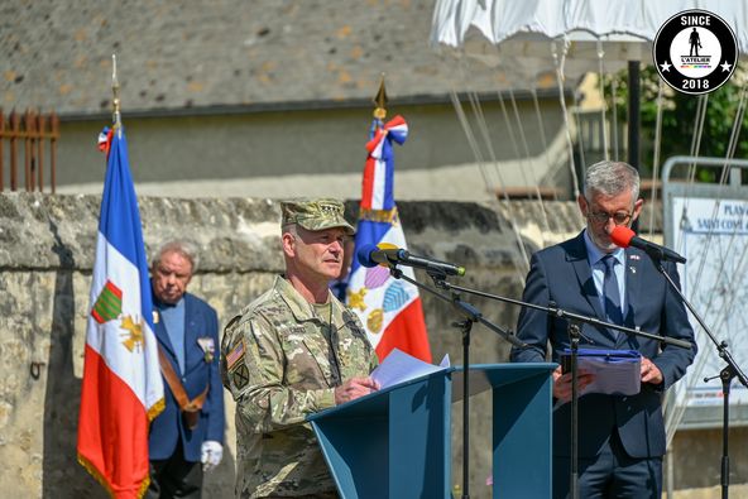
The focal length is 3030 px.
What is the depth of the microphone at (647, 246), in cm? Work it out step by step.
Edge pixels: (613, 228), (685, 263)
True size parallel to the image plane ≈ 27.1 cm
Apparent size = √((685 − 613)² + (263 − 228)²) = 80 px
Distance = focal length × true size / apparent size = 3030 × 27.1 / 80 = 1026.4 cm
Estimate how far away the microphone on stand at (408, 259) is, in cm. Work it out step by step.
Edge pixels: (367, 255), (465, 270)
True size parallel to the image plane ≈ 30.2 cm
Apparent size = √((465 − 367)² + (270 − 255)²) = 99 px
Distance = focal length × true size / apparent size = 3030 × 30.2 / 99 = 924.3 cm
